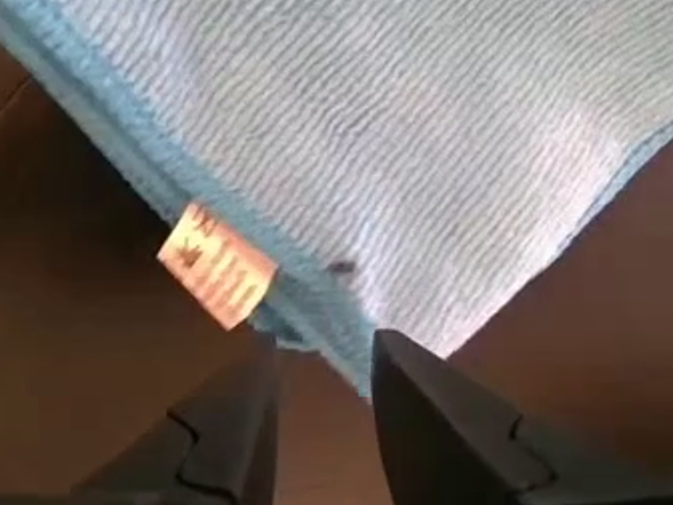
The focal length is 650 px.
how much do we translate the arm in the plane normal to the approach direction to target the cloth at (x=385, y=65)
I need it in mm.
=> 12 millimetres right; 46 millimetres up
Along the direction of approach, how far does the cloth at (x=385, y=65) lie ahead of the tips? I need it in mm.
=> 32 millimetres
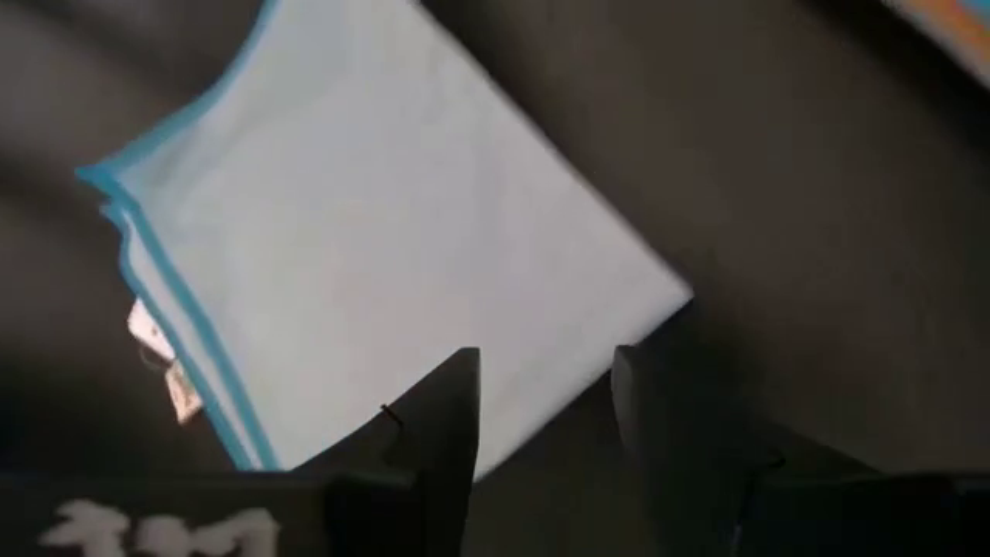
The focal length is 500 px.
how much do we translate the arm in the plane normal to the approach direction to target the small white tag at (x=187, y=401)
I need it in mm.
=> 156 millimetres left; 79 millimetres down
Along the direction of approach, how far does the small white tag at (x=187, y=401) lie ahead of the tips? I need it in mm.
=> 103 millimetres
